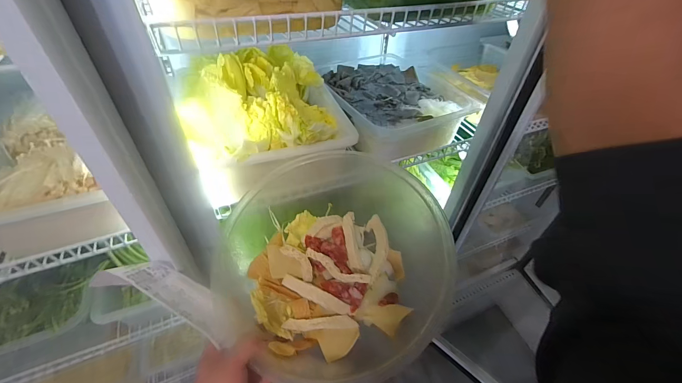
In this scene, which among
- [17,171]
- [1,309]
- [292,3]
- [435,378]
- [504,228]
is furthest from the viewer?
[435,378]

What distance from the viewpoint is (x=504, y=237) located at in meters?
1.252

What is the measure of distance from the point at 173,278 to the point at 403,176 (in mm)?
327

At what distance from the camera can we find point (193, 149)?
0.447 meters

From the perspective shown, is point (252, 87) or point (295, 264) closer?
point (295, 264)

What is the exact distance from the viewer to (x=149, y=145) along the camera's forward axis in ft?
1.097

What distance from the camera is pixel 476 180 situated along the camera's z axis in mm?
678

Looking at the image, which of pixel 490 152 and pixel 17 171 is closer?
pixel 17 171

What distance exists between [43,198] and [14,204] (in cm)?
2.7

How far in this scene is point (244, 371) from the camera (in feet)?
1.023

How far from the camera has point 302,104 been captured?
22.25 inches

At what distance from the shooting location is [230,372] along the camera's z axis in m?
0.300

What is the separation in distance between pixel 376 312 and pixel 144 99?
362mm

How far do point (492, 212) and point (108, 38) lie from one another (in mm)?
1403

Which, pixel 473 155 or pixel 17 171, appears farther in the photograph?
pixel 473 155

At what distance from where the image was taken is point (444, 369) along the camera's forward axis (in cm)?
140.9

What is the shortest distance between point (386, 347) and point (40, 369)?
2.152ft

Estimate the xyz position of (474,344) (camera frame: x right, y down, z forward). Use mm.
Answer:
(663, 765, 1515)

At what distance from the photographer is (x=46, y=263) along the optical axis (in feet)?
1.404

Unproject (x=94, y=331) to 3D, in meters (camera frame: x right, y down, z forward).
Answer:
(-0.481, 0.273, 0.594)

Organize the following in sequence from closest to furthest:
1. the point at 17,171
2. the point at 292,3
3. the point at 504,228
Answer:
the point at 292,3 → the point at 17,171 → the point at 504,228

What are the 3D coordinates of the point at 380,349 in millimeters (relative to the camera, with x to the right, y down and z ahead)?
(57, 226, 434)

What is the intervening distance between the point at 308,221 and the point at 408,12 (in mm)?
328
